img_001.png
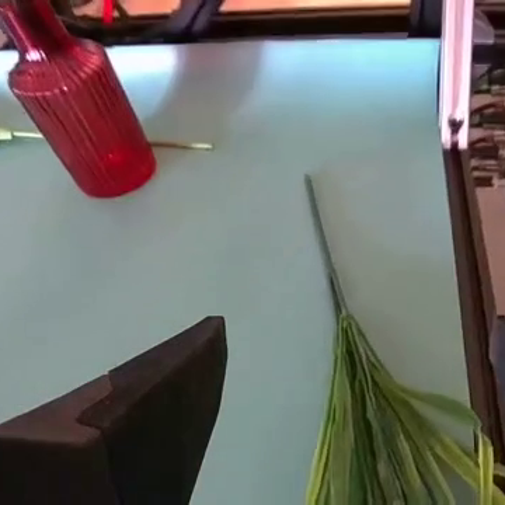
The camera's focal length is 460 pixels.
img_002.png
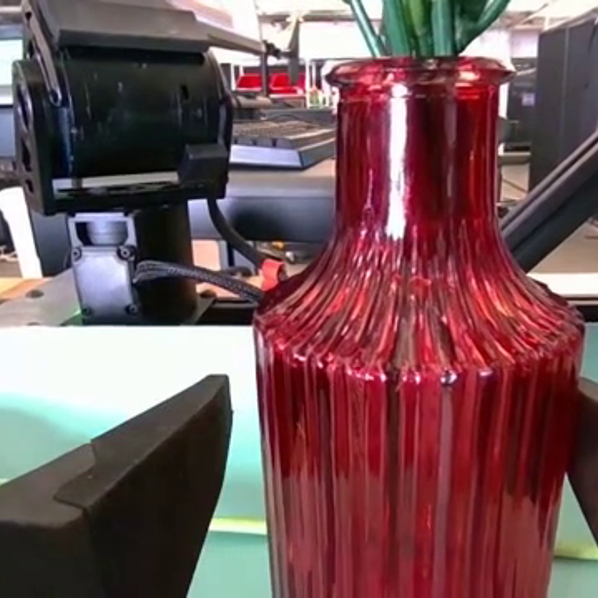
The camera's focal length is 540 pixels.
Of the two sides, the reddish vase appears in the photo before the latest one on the left.
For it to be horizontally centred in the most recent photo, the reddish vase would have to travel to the left.
